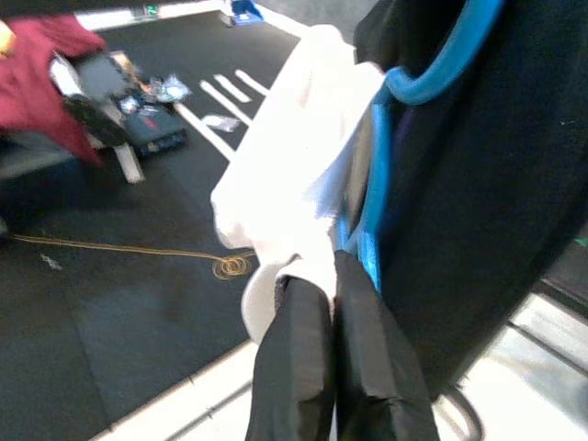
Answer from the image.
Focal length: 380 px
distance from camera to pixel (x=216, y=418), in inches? Maybe 30 inches.
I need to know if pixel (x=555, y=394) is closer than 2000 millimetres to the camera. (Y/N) Y
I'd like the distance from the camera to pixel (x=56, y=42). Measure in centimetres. It's about 94 centimetres away.
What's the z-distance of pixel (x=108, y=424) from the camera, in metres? Looks like 0.75 metres.
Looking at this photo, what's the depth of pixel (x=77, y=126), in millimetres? Roughly 890 millimetres from the viewpoint.
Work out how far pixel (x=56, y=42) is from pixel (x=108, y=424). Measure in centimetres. ~92 centimetres
